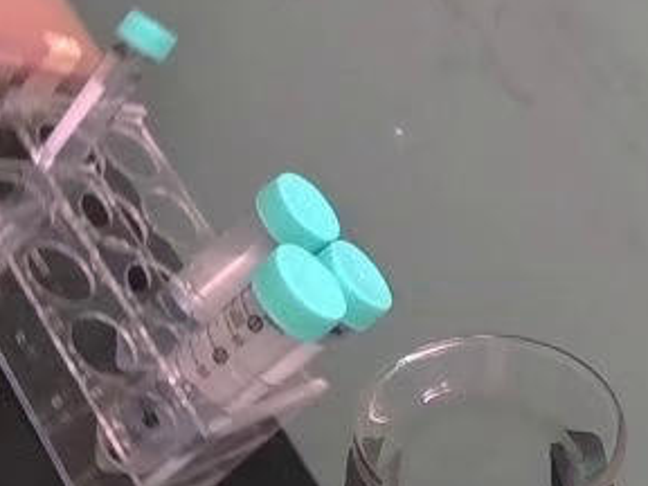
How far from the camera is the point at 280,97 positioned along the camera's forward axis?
2.551 ft

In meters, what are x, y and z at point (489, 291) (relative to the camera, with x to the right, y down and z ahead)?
(0.131, 0.038, 0.695)

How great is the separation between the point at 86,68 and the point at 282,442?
0.212 meters

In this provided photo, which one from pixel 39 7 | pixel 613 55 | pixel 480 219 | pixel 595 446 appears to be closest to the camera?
pixel 595 446

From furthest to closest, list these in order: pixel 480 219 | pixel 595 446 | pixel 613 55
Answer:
pixel 480 219 > pixel 613 55 > pixel 595 446

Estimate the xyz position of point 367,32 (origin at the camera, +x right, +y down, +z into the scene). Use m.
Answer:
(0.037, -0.177, 0.733)

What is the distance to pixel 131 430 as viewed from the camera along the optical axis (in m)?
0.352

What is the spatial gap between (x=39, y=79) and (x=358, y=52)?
357 mm

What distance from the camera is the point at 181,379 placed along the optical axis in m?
0.333

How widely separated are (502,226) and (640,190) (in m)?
0.109

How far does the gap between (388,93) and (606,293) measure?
0.239 meters

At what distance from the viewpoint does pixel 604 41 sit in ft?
2.100

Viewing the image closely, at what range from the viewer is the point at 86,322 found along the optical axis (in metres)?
0.370

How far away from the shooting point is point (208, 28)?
81.1 centimetres

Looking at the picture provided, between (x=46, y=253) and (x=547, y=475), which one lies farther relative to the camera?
(x=46, y=253)

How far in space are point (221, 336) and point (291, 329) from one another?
0.028 m

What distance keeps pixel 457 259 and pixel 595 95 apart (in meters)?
0.168

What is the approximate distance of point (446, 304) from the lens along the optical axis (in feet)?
2.339

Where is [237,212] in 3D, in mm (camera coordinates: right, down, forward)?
(-76, -28, 803)

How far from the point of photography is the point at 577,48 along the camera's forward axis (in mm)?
650

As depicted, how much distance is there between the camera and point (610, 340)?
0.652 metres

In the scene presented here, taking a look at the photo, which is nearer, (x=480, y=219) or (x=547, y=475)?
(x=547, y=475)

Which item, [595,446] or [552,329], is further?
[552,329]
